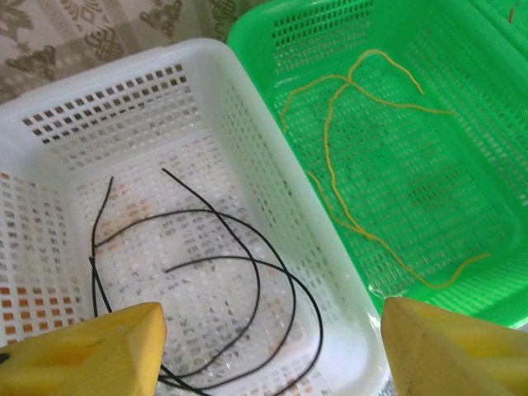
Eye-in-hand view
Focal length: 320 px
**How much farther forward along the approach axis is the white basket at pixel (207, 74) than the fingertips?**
About 28.8 centimeters.

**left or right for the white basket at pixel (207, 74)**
Left.

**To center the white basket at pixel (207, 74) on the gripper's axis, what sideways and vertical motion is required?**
Left: 6.5 centimeters / up: 4.2 centimeters.

